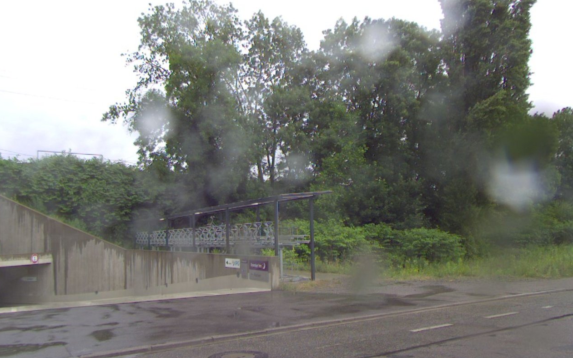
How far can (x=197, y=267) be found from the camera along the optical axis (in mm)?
18333

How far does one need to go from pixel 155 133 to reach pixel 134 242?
8.95 metres

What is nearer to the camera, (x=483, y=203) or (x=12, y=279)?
(x=12, y=279)

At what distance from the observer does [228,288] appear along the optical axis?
15.7m

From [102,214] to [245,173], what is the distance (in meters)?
12.6

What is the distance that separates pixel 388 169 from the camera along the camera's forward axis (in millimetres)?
40920

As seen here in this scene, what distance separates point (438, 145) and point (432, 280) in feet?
115

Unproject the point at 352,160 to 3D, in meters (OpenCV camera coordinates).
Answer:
(5.80, -1.51, 40.58)

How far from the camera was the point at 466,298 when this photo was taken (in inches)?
424

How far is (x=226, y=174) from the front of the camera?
32233 millimetres

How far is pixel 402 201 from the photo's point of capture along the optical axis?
40.3 meters

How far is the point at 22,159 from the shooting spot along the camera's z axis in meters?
36.4

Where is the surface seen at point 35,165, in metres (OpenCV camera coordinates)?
(-21.33, -1.17, 36.59)

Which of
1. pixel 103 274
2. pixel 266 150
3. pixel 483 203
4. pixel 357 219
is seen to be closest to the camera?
pixel 103 274

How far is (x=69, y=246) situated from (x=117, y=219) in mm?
6428

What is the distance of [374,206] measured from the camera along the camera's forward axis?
39.6 meters

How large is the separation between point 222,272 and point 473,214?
1277 inches

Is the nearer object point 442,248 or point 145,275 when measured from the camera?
point 145,275

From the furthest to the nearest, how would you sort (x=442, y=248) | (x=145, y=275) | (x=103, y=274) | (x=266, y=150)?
(x=266, y=150) → (x=442, y=248) → (x=103, y=274) → (x=145, y=275)

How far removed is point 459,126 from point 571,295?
35194 mm

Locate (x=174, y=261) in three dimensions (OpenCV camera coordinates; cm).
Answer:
(-536, 379, 2088)

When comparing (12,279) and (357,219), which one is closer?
(12,279)

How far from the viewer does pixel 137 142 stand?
104 feet
